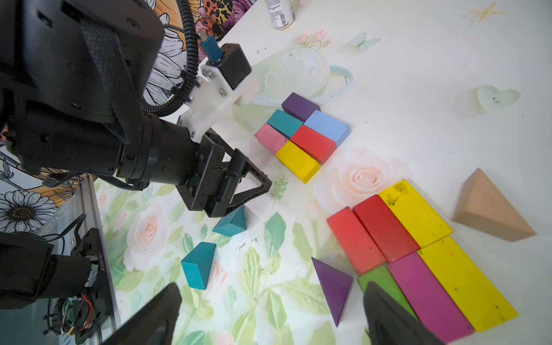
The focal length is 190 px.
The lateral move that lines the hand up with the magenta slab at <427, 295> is 130 mm to the right.
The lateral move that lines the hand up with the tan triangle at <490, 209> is 176 mm to the right.
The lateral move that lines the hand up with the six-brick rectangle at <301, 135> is 42 mm to the right.
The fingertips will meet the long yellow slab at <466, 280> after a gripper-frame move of 157 mm to the right, 49 mm down and 44 mm forward.
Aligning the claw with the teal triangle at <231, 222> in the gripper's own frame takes 53 mm to the left and 71 mm down.
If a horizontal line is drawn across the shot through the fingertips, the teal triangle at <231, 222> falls above it.
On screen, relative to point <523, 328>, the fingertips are higher.
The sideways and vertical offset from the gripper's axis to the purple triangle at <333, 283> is 57 mm to the right and 72 mm down.
